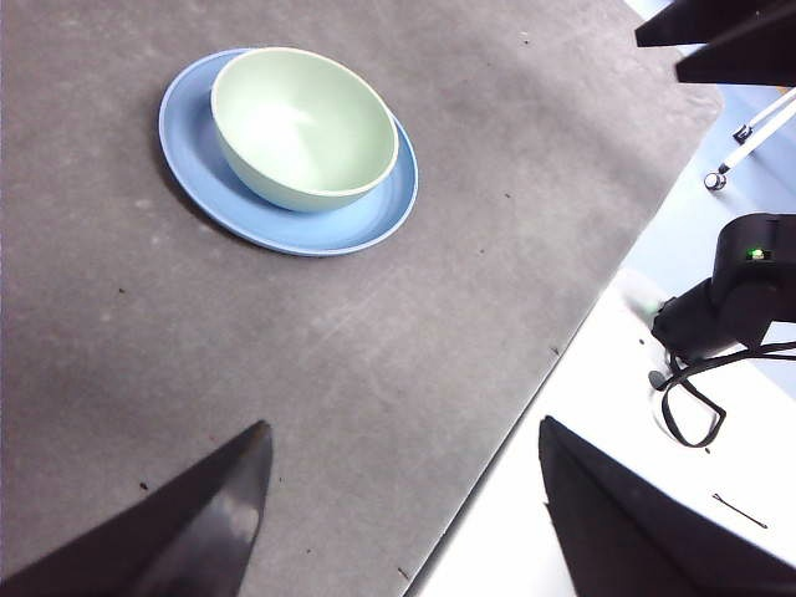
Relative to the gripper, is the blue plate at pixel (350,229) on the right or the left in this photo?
left
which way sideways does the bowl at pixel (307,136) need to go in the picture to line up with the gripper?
right
